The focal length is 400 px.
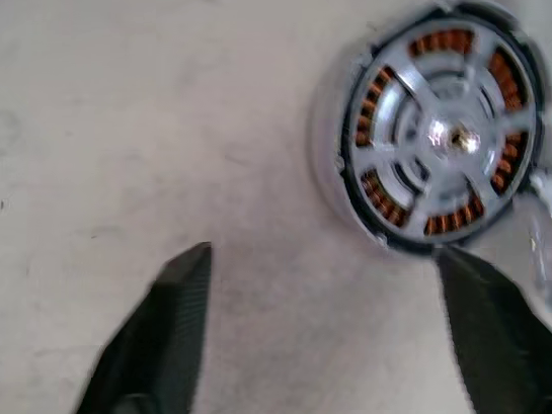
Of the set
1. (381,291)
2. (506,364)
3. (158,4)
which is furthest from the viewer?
(381,291)

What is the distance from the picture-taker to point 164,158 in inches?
5.32

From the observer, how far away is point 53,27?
117 mm

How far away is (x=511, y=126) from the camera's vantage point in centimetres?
15.3

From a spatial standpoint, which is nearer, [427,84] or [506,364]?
[506,364]

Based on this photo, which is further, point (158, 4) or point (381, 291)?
point (381, 291)

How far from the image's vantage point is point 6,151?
0.392 feet

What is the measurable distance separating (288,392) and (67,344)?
0.289 feet

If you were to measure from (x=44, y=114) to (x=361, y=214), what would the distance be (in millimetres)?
108

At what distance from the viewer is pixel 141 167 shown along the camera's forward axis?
0.437ft

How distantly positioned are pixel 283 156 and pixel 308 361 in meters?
0.09

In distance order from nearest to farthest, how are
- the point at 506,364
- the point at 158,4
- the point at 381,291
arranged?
the point at 506,364
the point at 158,4
the point at 381,291

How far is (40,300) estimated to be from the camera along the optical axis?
0.430ft

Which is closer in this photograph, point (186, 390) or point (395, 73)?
point (186, 390)

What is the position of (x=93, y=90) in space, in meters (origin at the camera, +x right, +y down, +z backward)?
(-0.057, -0.036, -0.124)

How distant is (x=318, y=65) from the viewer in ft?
0.47

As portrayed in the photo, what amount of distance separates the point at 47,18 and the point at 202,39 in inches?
1.78

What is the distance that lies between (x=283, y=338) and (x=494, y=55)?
0.14 m

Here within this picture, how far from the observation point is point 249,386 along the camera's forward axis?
0.16 meters

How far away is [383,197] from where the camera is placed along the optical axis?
147mm

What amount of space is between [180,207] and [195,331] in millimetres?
61

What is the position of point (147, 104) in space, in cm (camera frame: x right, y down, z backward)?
(-4.2, -3.3, -13.0)

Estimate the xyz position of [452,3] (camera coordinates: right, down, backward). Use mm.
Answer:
(61, -71, -137)
